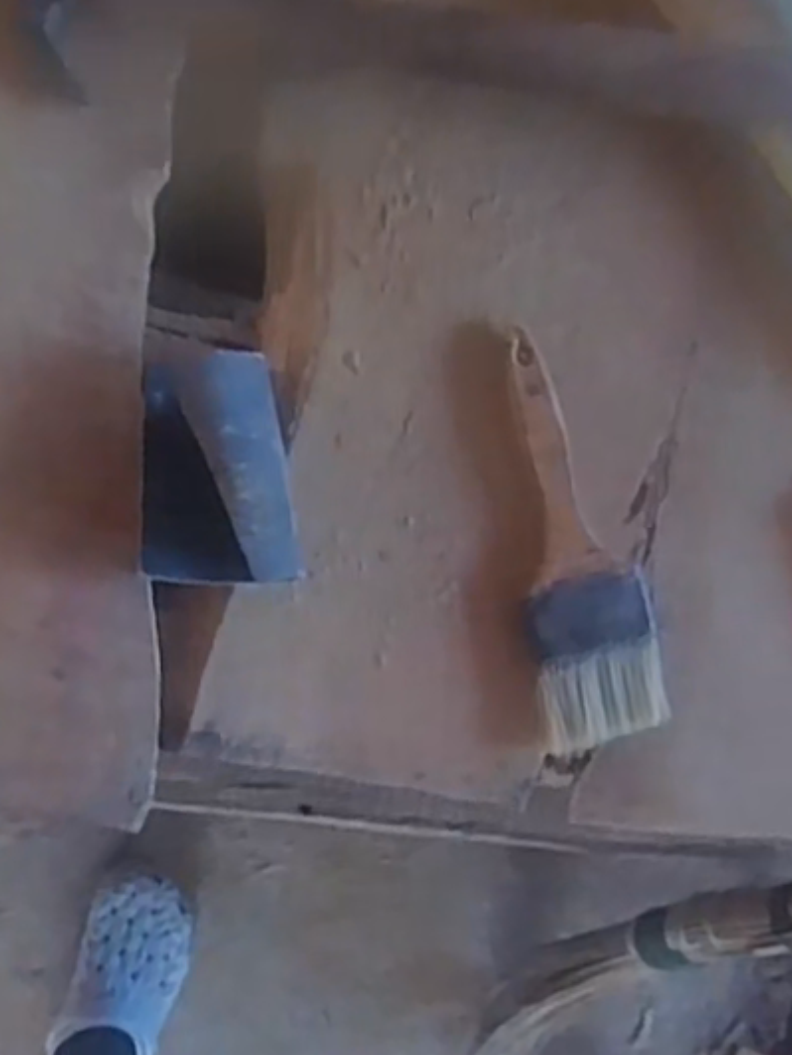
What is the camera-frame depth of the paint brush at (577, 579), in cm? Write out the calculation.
Opposite edges: (513, 326), (580, 757)
Actual span across the line of sight ~ 19.7 cm
Apparent span = sqrt((580 - 513)**2 + (757 - 326)**2) = 436 px
Focal length ~ 1170 px
Depth = focal length * actual span / apparent span = 1170 * 19.7 / 436 = 52.9 cm
